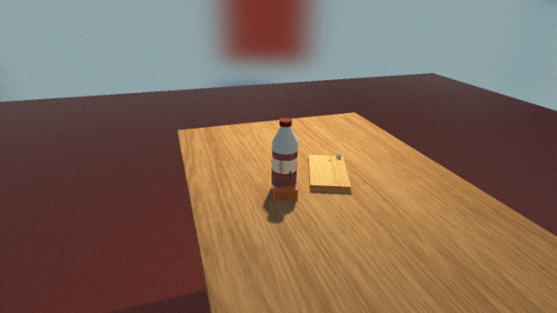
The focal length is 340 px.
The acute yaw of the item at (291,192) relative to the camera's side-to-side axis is 13 degrees.
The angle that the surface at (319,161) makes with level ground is 0 degrees.
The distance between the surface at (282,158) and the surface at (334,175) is 179 mm.
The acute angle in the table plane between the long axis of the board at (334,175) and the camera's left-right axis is 87 degrees.
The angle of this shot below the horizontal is 26 degrees.
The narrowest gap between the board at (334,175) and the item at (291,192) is 41 mm.
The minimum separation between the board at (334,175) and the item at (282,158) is 36 mm.
